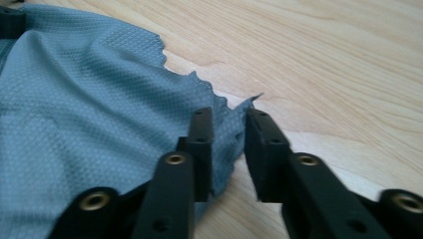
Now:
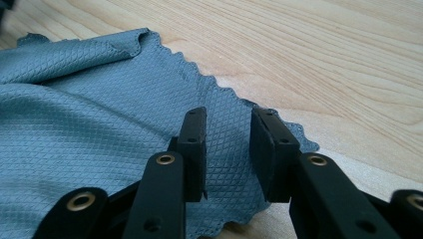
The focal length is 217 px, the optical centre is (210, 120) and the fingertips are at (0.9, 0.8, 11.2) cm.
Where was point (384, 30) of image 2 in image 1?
[409, 58]
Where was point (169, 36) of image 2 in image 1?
[208, 58]
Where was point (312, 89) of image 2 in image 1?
[339, 115]
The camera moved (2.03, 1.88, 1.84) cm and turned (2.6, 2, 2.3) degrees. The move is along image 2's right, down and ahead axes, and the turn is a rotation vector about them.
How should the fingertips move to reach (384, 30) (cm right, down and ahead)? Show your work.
In image 1: (409, 58)
Lens distortion: small
Corrected for the turn = (409, 58) rotated by (-2.6, -2, -2.3) degrees = (391, 63)
Parallax in y = 63 - 30 = 33 px
Pixels from centre = 63 - 120 = -57 px
Depth = (focal length * move down - pixels from centre * move ahead) / parallax = (217 * 1.88 - (-57) * 1.84) / 33 = (407.96 - (-104.88)) / 33 = 512.84 / 33 = 15.5 cm
Right of the camera ~ 12.6 cm
Down from the camera ~ -6.5 cm
Offset = (right, down, depth) - fingertips = (12.6, -6.5, 15.5) - (0.9, 0.8, 11.2) = (11.7, -7.3, 4.3) cm
Between the fingers? no
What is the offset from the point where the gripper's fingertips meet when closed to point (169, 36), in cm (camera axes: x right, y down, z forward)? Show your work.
In image 1: (208, 58)
Lens distortion: small
Corrected for the turn = (208, 58) rotated by (-2.6, -2, -2.3) degrees = (198, 69)
Parallax in y = 69 - 36 = 33 px
Pixels from centre = 69 - 120 = -51 px
Depth = (focal length * move down - pixels from centre * move ahead) / parallax = (217 * 1.88 - (-51) * 1.84) / 33 = (407.96 - (-93.84)) / 33 = 501.8 / 33 = 15.2 cm
Right of the camera = (x - centre x) * depth / focal length = (169 - 210) * 15.2 / 217 = -2.9 cm
Down from the camera = (y - centre y) * depth / focal length = (36 - 120) * 15.2 / 217 = -5.9 cm
Offset = (right, down, depth) - fingertips = (-2.9, -5.9, 15.2) - (0.9, 0.8, 11.2) = (-3.8, -6.7, 4.0) cm
Between the fingers? no
